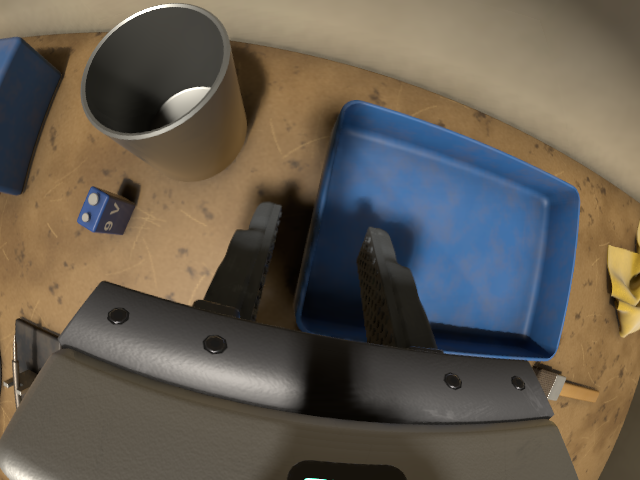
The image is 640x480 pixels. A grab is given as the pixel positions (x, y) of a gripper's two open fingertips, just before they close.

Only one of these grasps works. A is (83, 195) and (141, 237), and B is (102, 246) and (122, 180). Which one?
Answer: A

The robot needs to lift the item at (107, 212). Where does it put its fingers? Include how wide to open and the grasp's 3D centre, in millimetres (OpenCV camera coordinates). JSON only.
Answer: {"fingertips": [[98, 177], [128, 252]], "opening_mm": 62, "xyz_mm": [-147, -18, 196]}

